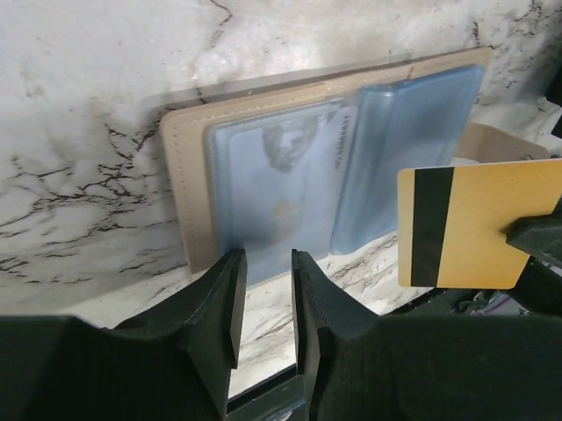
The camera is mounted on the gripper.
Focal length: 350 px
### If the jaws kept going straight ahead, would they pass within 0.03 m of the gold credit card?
no

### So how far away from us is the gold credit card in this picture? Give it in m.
0.132 m

